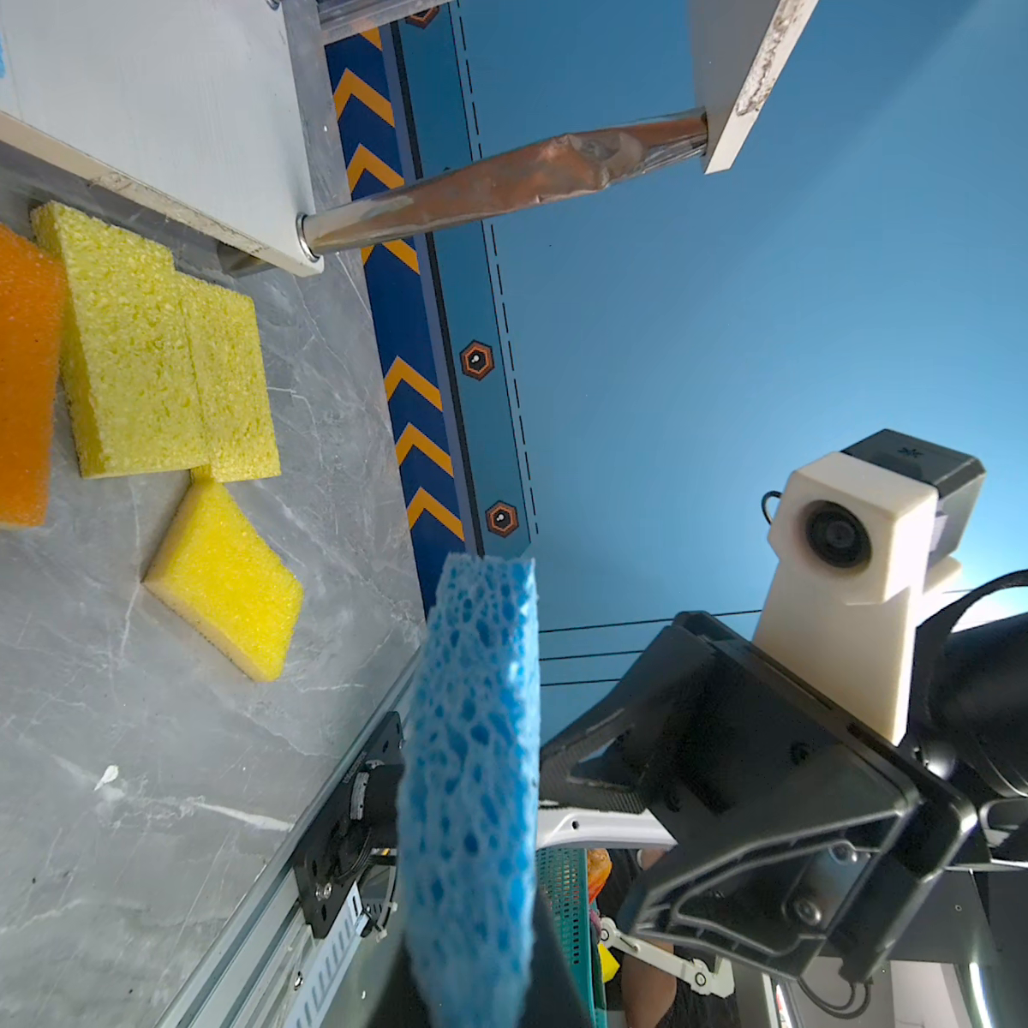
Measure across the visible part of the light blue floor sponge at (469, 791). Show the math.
True size ≈ 1.8 cm
Endpoints: (400, 789), (537, 794)
Size in pixels = sqrt((537 - 400)^2 + (794 - 789)^2) = 137 px
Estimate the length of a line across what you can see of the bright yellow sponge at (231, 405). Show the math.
True size ≈ 12.1 cm
Endpoints: (222, 288), (237, 480)
Size in pixels = sqrt((237 - 222)^2 + (480 - 288)^2) = 193 px
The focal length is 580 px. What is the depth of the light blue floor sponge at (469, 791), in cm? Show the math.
Distance from the camera = focal length * true size / size in pixels = 580 * 1.8 / 137 = 7.6 cm
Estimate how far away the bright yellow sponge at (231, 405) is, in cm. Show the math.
Distance from the camera = focal length * true size / size in pixels = 580 * 12.1 / 193 = 36.4 cm
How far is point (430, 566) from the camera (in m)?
0.79
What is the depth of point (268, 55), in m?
0.38
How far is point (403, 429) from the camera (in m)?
0.78
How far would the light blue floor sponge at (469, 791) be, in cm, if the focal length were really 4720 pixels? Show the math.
Distance from the camera = focal length * true size / size in pixels = 4720 * 1.8 / 137 = 62.0 cm
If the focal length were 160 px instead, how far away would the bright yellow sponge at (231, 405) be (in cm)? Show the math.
Distance from the camera = focal length * true size / size in pixels = 160 * 12.1 / 193 = 10.0 cm
